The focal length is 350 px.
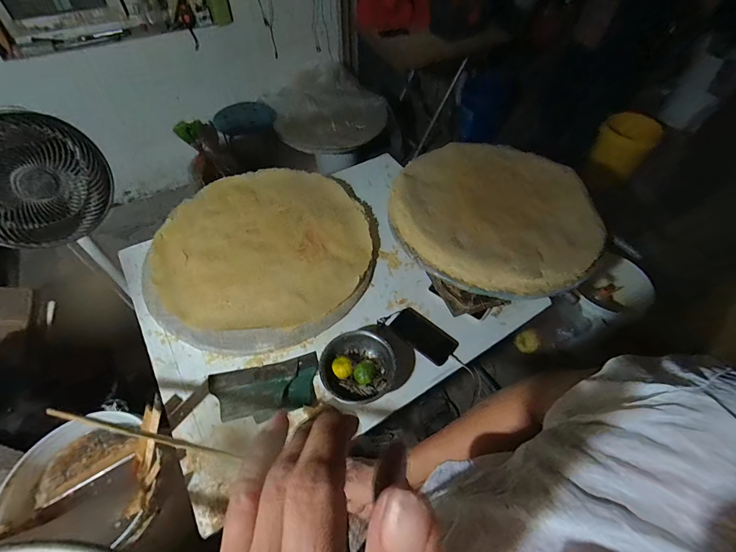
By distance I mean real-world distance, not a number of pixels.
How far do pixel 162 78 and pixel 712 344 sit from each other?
2.649 metres

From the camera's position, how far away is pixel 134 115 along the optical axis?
6.273 ft

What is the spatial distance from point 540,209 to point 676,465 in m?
1.000

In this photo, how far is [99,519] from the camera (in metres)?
0.700

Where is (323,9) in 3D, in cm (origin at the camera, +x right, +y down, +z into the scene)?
(-24.8, -149.0, 197.9)

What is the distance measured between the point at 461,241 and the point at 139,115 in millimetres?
1935

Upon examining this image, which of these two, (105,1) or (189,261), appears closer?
(189,261)

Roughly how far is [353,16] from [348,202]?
64.45 inches

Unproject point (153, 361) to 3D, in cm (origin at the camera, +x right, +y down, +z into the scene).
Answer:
(-50.7, 20.1, 83.5)

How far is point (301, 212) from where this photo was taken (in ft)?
3.661

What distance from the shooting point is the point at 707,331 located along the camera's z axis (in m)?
1.186

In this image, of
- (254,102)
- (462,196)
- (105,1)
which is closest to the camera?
(462,196)

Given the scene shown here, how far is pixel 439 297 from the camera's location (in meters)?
0.943

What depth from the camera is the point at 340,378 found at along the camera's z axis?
78.1 centimetres

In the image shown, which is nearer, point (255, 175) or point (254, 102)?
point (255, 175)

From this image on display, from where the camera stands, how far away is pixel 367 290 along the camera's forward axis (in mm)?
967

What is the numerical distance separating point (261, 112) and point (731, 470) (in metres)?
2.212

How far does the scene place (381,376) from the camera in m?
0.796

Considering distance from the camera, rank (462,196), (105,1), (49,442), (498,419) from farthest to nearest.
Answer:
(105,1)
(462,196)
(49,442)
(498,419)

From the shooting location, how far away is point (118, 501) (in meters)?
0.730

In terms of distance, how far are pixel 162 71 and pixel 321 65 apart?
0.857 meters

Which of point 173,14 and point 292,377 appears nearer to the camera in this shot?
point 292,377

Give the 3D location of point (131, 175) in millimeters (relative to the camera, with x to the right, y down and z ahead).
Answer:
(-1391, -590, 2083)
